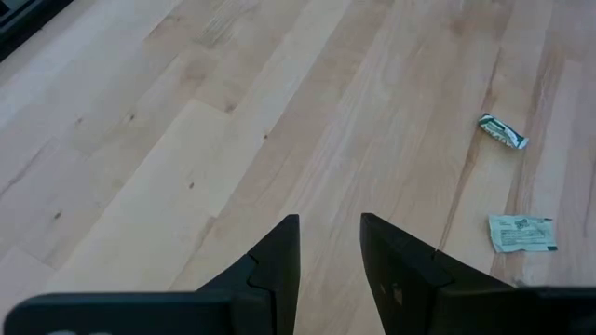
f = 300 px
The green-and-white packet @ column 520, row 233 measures 31 mm across.
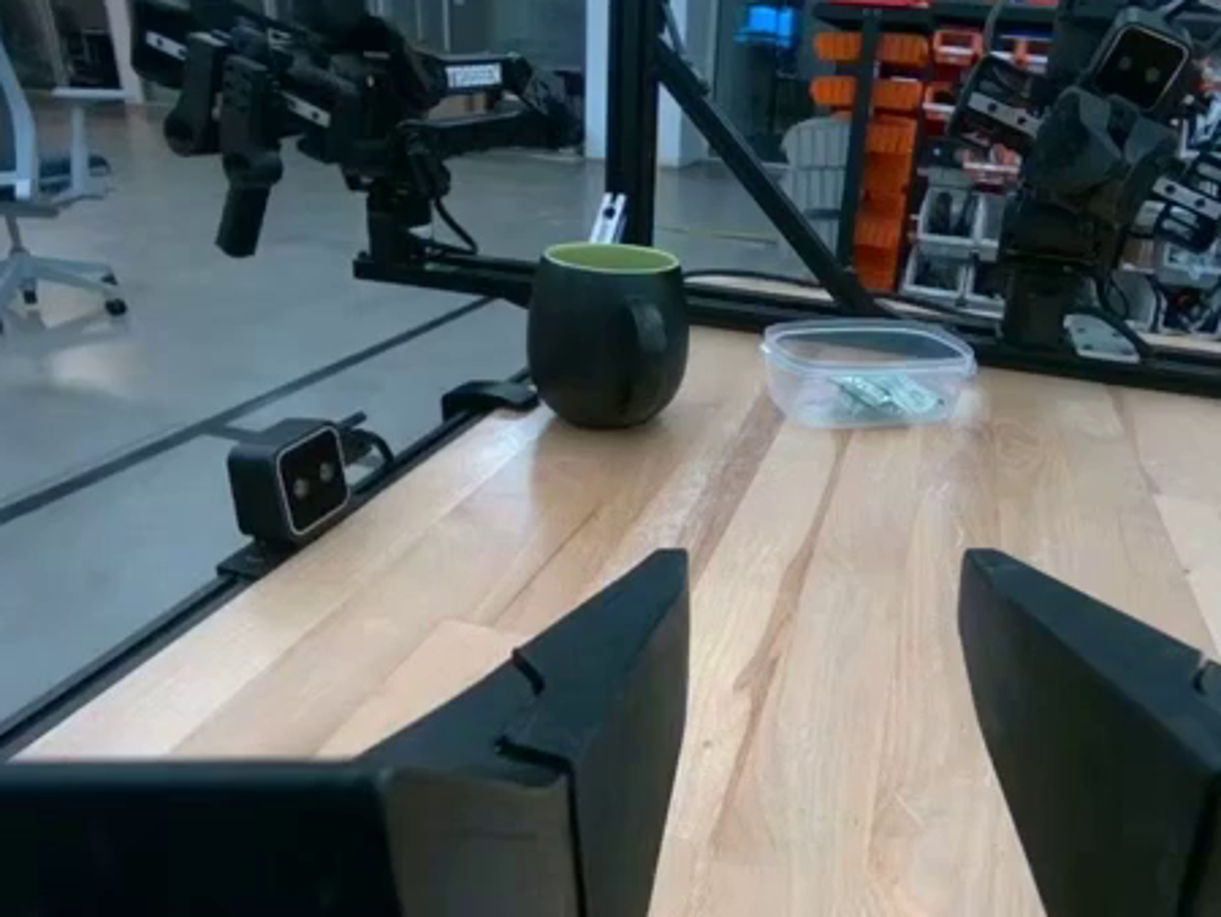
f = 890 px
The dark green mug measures 98 mm across.
